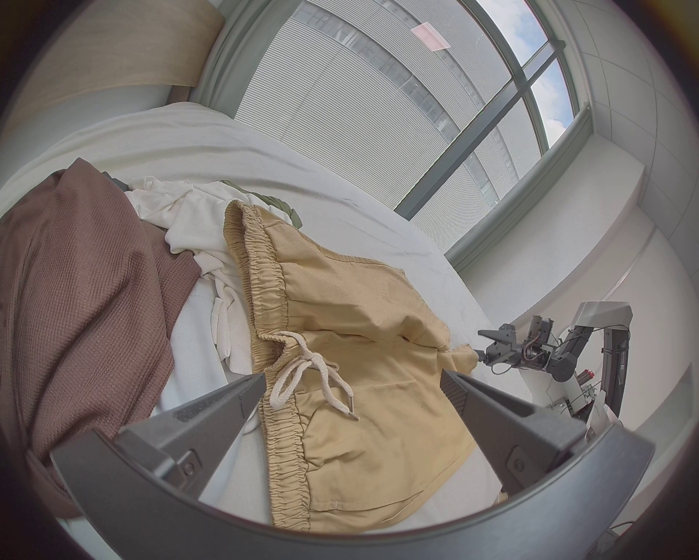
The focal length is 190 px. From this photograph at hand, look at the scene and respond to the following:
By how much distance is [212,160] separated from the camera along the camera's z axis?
32.4 centimetres

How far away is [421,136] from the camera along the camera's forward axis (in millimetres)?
1067

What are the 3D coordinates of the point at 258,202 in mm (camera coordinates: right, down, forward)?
(-145, -124, 270)

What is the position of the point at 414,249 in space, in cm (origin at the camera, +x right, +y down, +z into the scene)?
(30.3, -14.6, 84.2)

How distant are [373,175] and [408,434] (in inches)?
54.46

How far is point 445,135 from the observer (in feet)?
3.54

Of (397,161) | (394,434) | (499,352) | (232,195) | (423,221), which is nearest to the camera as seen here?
(394,434)

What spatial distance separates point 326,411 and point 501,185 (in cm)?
208.0

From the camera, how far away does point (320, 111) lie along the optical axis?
2.775ft

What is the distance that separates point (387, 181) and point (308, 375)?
4.630 feet

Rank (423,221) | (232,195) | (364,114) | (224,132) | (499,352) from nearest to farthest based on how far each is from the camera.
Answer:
(232,195) < (499,352) < (224,132) < (364,114) < (423,221)

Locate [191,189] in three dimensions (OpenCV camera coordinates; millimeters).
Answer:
(-223, -129, 201)

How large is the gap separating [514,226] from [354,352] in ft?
7.48

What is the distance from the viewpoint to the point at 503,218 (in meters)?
1.47

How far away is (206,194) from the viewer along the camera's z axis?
0.21 meters

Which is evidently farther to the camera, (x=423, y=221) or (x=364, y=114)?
(x=423, y=221)

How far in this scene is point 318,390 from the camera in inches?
6.53

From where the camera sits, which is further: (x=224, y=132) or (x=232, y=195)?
(x=224, y=132)

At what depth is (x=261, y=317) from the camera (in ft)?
0.47

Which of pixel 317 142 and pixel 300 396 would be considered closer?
pixel 300 396

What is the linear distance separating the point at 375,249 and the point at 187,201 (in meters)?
0.45

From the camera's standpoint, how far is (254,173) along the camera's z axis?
395mm

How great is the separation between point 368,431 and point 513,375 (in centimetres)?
92.8
